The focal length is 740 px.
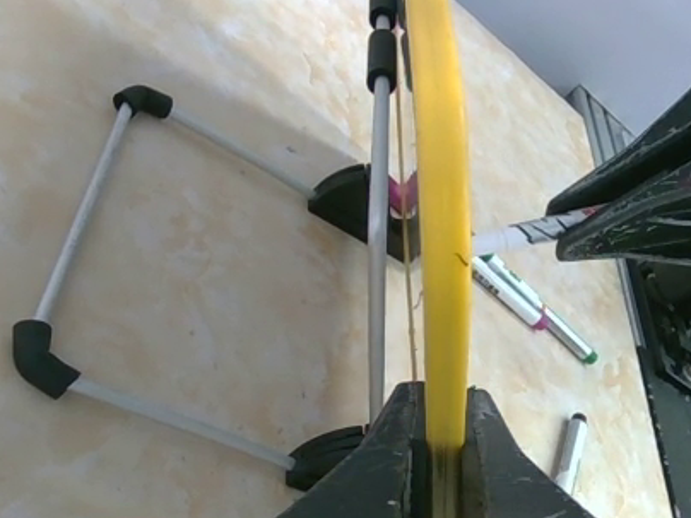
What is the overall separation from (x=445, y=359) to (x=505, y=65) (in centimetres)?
65.1

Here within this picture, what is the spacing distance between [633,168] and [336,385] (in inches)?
5.88

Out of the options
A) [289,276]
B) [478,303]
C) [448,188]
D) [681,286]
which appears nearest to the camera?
[448,188]

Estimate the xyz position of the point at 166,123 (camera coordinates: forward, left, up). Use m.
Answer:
(0.347, 0.078, 0.059)

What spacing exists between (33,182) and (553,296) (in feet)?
1.097

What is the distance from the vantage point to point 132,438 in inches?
9.64

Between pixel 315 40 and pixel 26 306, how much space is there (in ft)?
0.962

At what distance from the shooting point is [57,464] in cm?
22.6

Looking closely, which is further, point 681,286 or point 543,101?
point 543,101

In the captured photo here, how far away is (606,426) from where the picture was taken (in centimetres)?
43.9

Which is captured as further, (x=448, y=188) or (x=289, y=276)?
(x=289, y=276)

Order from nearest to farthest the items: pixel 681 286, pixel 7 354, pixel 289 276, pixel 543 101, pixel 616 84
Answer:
pixel 7 354
pixel 289 276
pixel 681 286
pixel 543 101
pixel 616 84

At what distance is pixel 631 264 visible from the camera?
1.983ft

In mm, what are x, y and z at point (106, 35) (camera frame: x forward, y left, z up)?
(359, 106, 101)

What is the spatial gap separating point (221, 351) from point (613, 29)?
2.131 feet

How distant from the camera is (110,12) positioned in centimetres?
37.0

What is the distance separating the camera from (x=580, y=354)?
1.519 ft

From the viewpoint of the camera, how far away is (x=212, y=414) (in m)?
0.270

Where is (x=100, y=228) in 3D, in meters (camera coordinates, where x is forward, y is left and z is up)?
(0.289, 0.089, 0.011)

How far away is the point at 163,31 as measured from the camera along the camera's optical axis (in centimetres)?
38.8

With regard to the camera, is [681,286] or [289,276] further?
[681,286]

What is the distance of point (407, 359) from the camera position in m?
0.353

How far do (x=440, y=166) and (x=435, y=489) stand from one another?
5.0 centimetres
